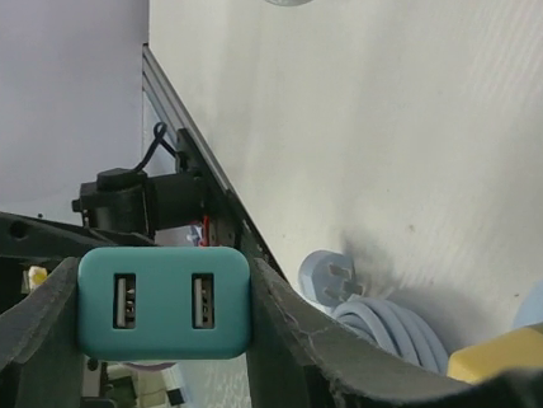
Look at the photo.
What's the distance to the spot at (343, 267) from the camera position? It's roughly 37.2 centimetres from the lens.
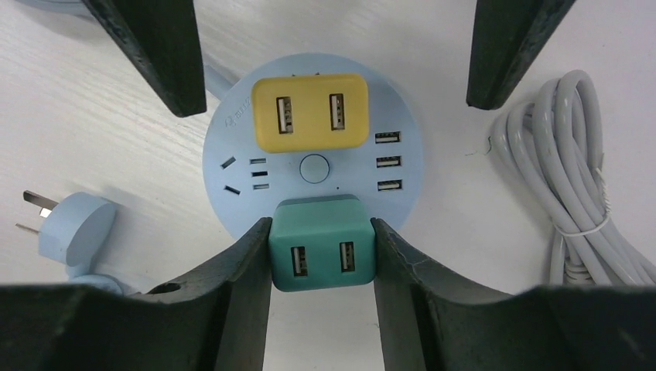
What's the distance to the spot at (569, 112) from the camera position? It's roughly 16.5 centimetres from the lens.
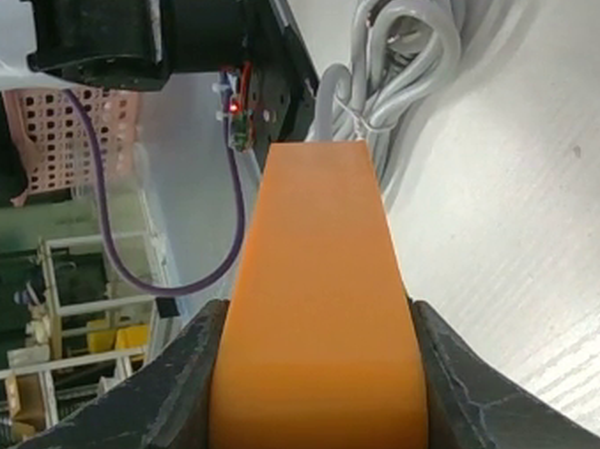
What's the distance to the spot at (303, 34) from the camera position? It's roughly 49.1 centimetres from the lens.
